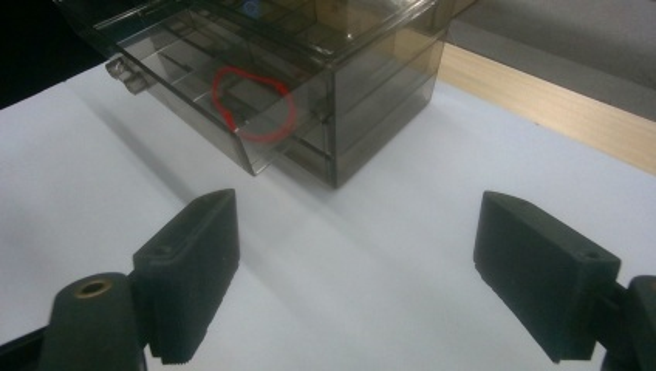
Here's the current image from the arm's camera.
Prompt: Point to the box, then give the depth in centimetres.
Response: x=364, y=70, 19.4 centimeters

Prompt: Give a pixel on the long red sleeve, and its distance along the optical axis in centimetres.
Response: Not found.

Prompt: In terms of depth, which comes first from the camera: the spot at x=209, y=78 or the spot at x=361, y=317?
Response: The spot at x=361, y=317.

